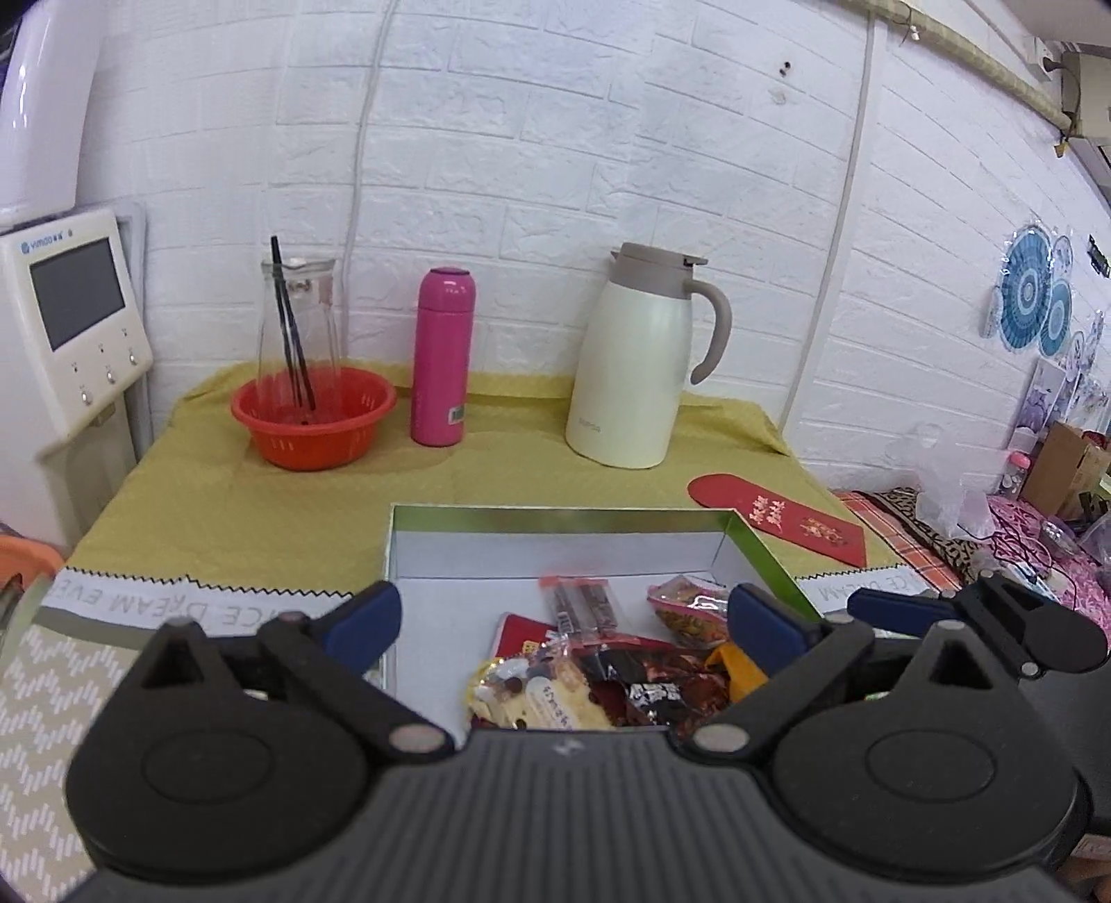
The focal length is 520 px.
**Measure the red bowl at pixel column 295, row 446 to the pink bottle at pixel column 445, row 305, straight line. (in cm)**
21.0 cm

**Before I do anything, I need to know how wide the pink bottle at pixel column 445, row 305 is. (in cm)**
6.0 cm

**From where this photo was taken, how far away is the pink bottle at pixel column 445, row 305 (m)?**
0.512 m

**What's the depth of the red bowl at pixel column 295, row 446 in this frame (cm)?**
45.1 cm

